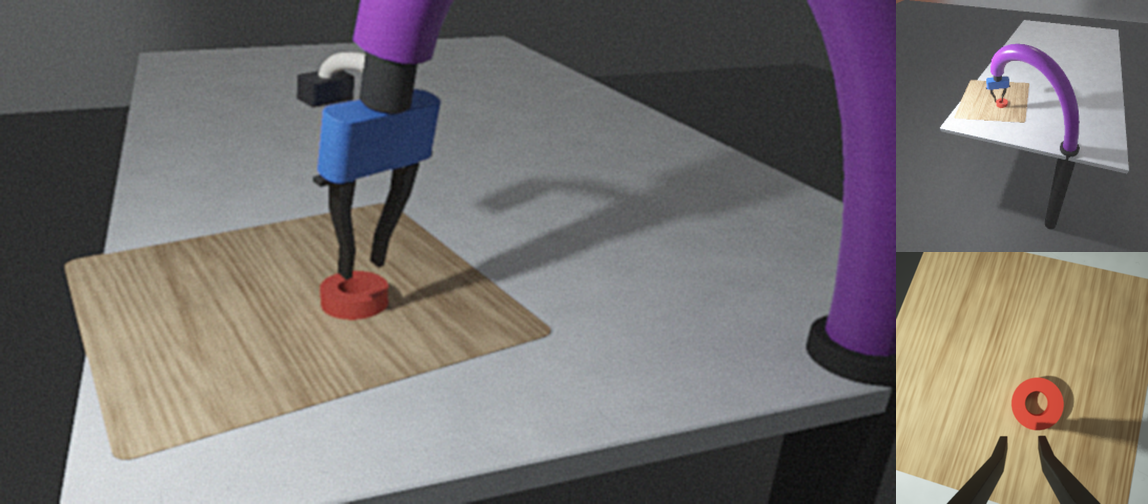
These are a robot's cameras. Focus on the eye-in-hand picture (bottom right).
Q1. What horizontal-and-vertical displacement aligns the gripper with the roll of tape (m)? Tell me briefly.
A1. Approximately 0.035 m to the right and 0.019 m up.

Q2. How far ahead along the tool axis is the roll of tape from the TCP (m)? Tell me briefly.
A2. Still 0.042 m.

